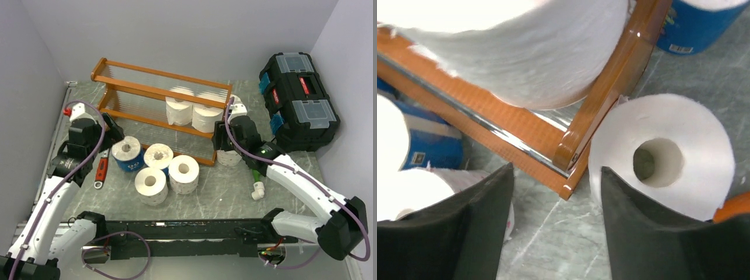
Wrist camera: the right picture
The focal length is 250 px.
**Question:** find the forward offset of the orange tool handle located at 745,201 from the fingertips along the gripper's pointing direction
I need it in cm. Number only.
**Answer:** 3.9

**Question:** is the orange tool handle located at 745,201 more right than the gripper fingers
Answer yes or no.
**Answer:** Yes

